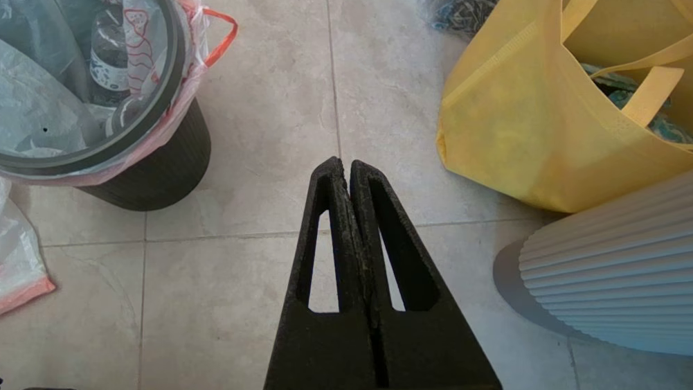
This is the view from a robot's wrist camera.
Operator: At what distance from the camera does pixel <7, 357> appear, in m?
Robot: 0.587 m
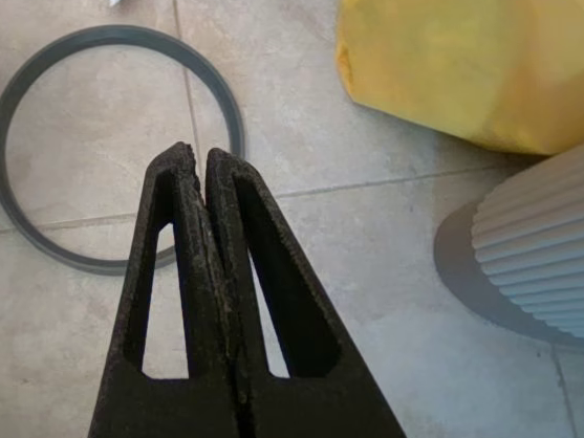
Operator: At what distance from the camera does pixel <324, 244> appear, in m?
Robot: 0.684 m
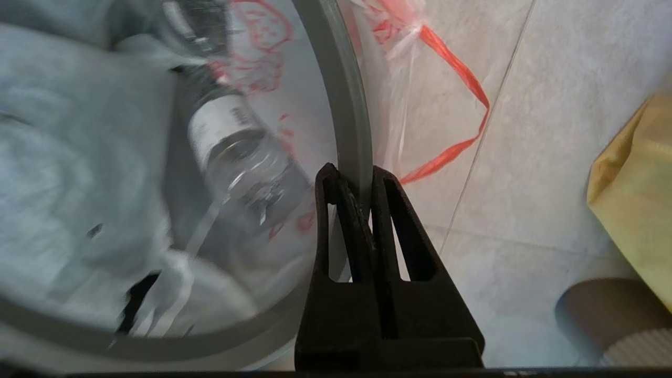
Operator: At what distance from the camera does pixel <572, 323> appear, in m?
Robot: 0.492 m
